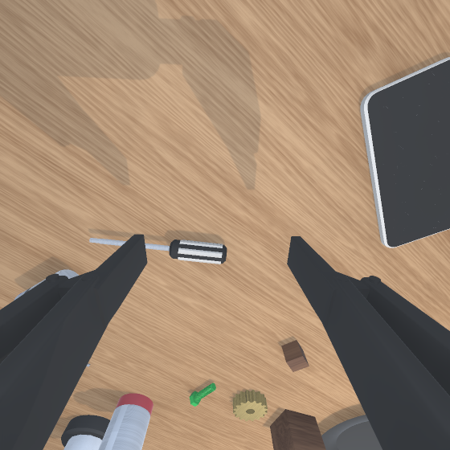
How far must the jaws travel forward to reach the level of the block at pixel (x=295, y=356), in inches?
2.1 inches
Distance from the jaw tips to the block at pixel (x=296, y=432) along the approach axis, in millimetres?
46 millimetres
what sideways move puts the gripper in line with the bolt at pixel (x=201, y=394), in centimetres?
3.0 centimetres to the left
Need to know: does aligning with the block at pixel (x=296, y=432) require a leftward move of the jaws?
no
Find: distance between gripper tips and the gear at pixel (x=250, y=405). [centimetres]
31.2 centimetres
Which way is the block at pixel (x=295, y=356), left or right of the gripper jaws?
right
